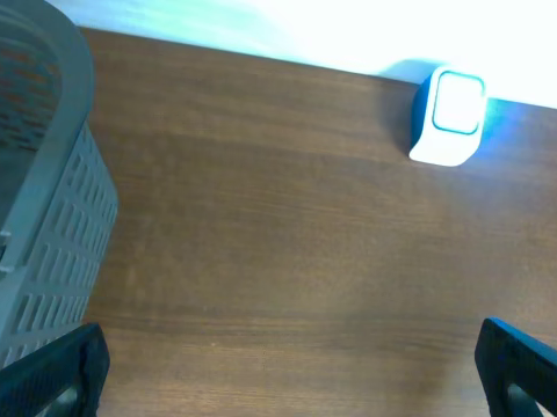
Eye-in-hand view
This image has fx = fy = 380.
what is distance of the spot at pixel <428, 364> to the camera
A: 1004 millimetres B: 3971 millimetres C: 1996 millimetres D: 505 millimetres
D
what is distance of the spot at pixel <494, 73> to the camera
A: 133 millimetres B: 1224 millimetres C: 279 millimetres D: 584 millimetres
D
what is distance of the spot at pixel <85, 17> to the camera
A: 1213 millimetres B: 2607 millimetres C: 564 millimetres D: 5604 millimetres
C
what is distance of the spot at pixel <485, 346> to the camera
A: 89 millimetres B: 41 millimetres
A
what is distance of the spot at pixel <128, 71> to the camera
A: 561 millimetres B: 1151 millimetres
A
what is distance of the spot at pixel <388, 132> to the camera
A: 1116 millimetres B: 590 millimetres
B
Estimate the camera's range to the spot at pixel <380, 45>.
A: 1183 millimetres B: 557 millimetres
B
